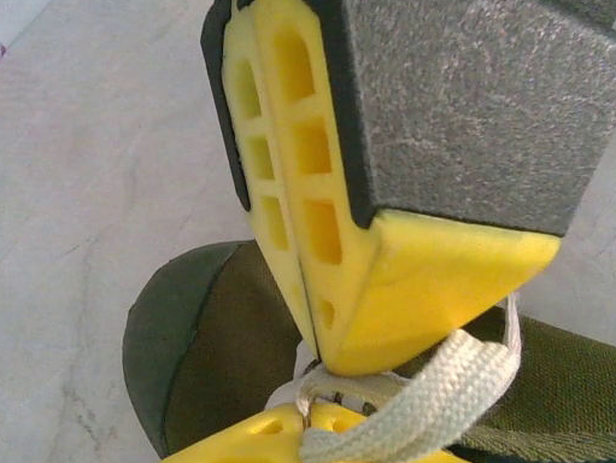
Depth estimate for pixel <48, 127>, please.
35.8 cm

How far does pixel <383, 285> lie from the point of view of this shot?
6.2 cm

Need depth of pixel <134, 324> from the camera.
18.9 cm

